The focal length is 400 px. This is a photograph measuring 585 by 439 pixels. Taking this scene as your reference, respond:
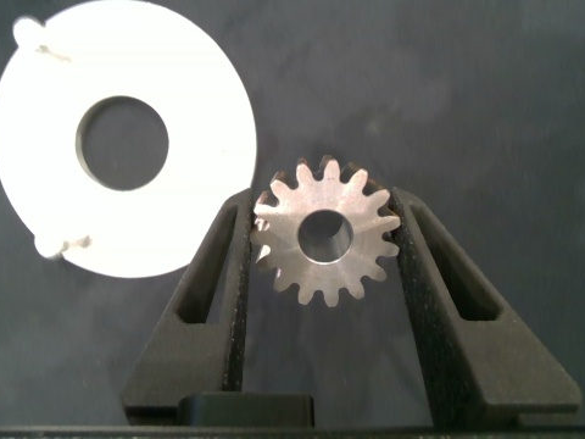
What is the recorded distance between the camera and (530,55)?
0.653 ft

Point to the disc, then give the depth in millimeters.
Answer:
(207, 134), 202 millimeters

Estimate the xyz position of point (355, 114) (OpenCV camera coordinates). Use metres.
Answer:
(0.032, -0.054, 0.205)

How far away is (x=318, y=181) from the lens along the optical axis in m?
0.106

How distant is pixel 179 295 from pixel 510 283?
7.59 inches

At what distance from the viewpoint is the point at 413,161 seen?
207 millimetres

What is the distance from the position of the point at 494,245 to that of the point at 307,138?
114mm

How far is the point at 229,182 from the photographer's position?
205 millimetres

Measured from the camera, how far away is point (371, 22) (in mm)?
200

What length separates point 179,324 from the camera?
0.074 m

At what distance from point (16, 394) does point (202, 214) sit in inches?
6.31

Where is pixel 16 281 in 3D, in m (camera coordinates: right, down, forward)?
(-0.159, 0.035, 0.222)

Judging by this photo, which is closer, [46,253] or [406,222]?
[406,222]

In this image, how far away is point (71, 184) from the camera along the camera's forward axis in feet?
0.687

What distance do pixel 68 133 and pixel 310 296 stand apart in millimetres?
171

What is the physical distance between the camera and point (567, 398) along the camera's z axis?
0.063m

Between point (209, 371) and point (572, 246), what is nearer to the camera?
point (209, 371)
